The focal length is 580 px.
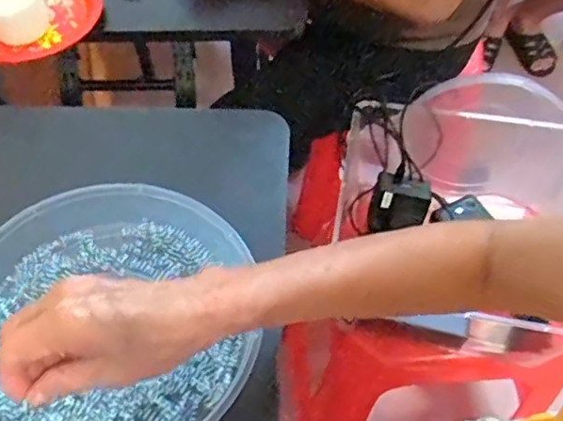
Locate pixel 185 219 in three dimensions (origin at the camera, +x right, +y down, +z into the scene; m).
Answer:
(-0.081, 0.008, 0.485)

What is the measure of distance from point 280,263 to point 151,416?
15.0 centimetres

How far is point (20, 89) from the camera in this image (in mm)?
830

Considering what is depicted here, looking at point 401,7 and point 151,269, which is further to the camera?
point 401,7

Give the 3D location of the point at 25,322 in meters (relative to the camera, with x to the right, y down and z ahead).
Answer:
(-0.134, 0.059, 0.293)

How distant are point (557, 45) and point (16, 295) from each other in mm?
1901

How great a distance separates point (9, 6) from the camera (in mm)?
627

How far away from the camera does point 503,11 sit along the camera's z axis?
1.746m

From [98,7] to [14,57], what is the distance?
11.6cm

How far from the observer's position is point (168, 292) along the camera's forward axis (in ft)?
1.054

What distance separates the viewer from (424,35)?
0.904 meters

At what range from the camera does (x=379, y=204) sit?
2.662 feet

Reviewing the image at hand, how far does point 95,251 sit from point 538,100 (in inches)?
22.36

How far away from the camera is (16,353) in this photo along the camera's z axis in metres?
0.293

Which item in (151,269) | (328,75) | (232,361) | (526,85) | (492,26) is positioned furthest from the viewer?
(492,26)

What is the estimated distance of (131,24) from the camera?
2.440ft

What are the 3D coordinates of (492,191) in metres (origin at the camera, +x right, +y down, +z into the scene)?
(0.310, -0.027, 0.881)

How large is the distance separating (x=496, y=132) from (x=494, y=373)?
32.9 cm

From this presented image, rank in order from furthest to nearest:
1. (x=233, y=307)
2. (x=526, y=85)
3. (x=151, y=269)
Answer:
1. (x=526, y=85)
2. (x=151, y=269)
3. (x=233, y=307)

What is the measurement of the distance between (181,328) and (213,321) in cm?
1.8

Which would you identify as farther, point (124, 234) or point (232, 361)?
point (124, 234)

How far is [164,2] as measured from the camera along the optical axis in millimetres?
746

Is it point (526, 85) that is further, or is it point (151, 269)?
point (526, 85)
